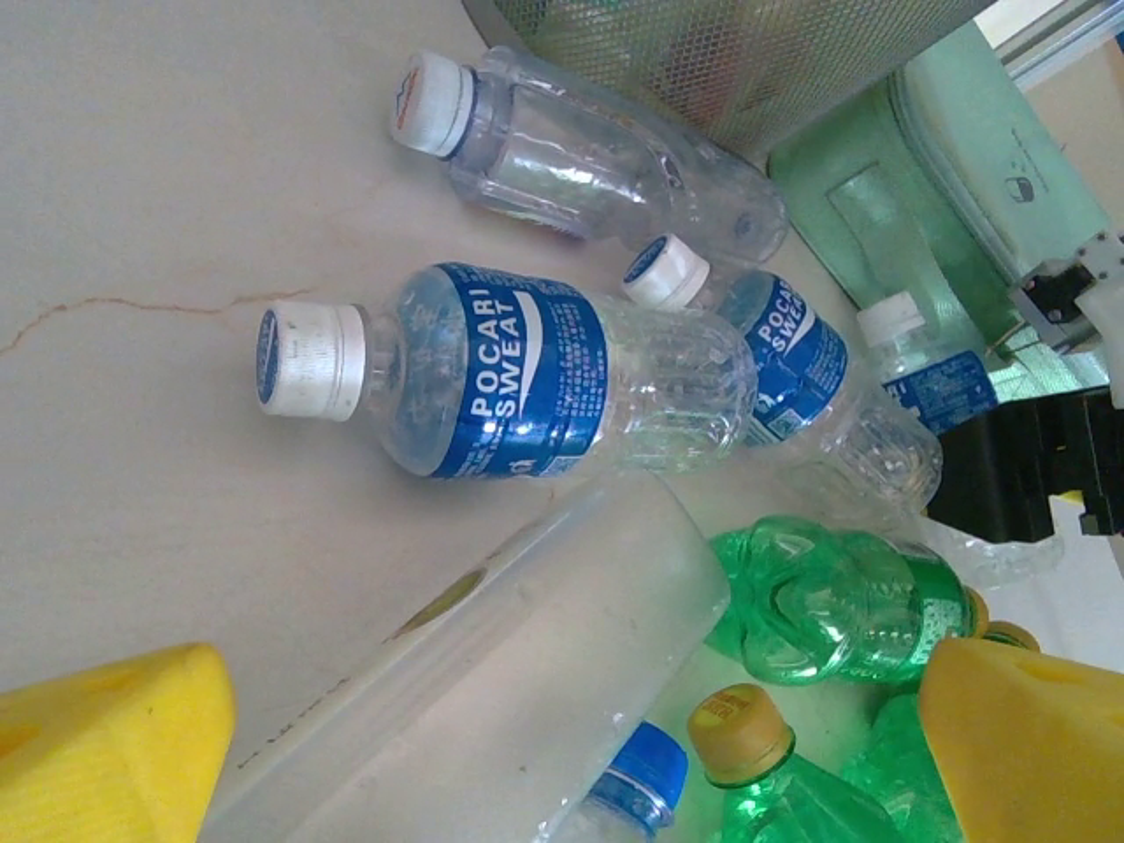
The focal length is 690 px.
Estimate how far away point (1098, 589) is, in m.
0.518
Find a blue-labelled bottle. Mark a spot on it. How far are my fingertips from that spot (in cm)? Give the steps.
Where the fingertips would meet: pixel (574, 677), depth ~ 9.4 cm
Blue-labelled bottle: pixel (494, 373), depth ~ 17.8 cm
Ahead = object depth - fingertip depth = 17.8 - 9.4 = 8.4 cm
Right of the fingertips ~ -1.9 cm
Down from the fingertips ~ -4.7 cm
Distance = sqrt(ahead**2 + right**2 + down**2) = sqrt(8.4**2 + (-1.9)**2 + (-4.7)**2) = 9.8 cm
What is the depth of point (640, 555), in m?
0.194
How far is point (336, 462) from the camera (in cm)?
20.9
